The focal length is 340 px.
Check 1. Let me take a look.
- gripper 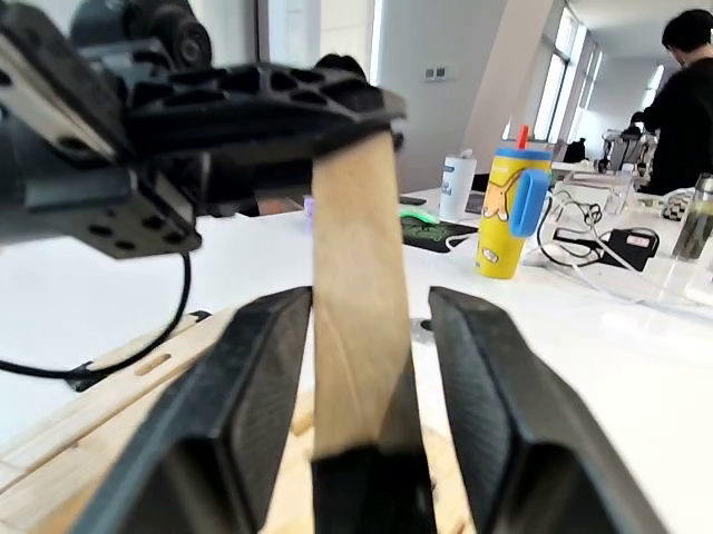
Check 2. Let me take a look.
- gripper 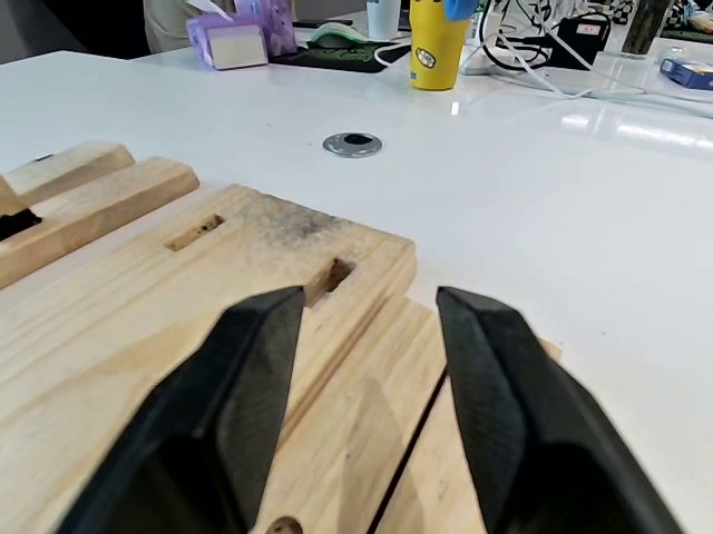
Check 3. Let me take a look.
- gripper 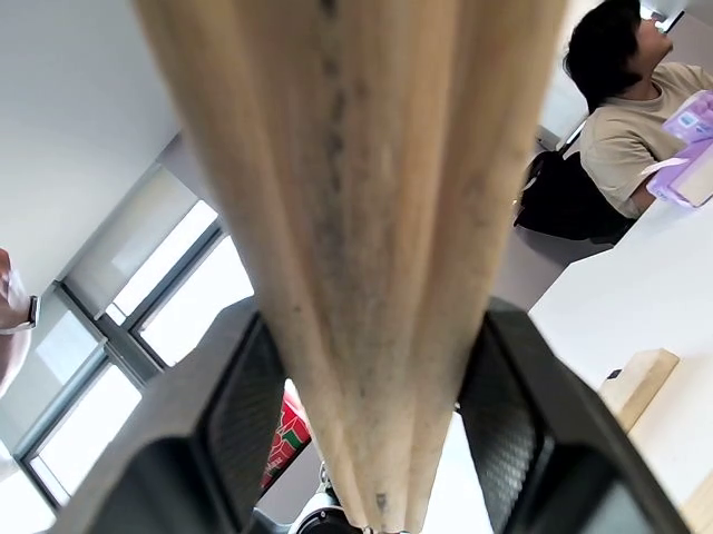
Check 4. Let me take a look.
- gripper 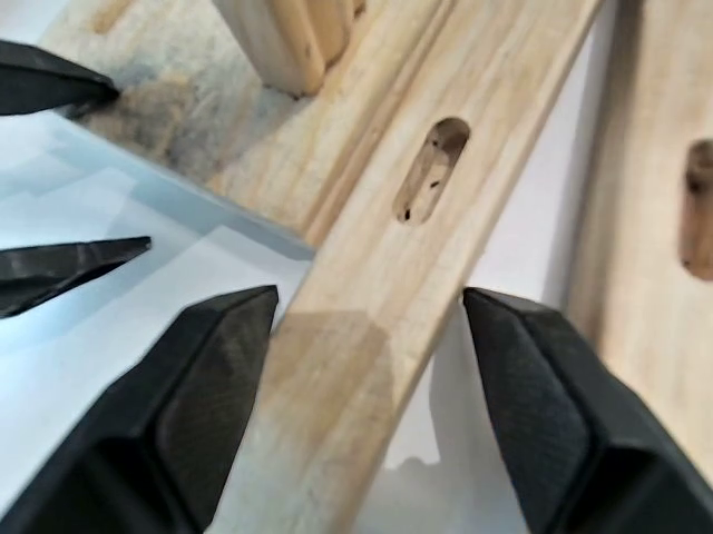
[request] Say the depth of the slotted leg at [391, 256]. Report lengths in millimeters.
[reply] 94
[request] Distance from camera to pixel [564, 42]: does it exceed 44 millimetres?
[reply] Yep.
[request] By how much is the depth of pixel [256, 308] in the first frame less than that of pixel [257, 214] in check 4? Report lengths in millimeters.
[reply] 30
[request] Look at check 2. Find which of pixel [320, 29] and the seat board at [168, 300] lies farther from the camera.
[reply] pixel [320, 29]
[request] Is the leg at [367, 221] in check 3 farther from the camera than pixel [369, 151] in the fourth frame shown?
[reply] Nope.
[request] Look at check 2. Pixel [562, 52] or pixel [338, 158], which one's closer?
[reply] pixel [338, 158]
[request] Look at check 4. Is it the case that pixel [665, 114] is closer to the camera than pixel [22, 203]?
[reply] Yep.
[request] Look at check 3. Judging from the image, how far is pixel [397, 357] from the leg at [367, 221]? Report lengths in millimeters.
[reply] 31
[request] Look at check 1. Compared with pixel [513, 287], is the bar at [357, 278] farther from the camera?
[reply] Nope.
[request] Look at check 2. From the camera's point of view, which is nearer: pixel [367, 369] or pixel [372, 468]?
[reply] pixel [372, 468]
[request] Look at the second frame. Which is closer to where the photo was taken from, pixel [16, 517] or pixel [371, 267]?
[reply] pixel [16, 517]
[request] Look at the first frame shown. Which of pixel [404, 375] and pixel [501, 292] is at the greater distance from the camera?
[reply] pixel [501, 292]
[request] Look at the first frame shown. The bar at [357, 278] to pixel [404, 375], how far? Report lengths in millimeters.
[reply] 32
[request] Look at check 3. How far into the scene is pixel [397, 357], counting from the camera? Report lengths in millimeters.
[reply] 72
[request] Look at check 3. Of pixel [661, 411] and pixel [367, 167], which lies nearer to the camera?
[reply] pixel [367, 167]
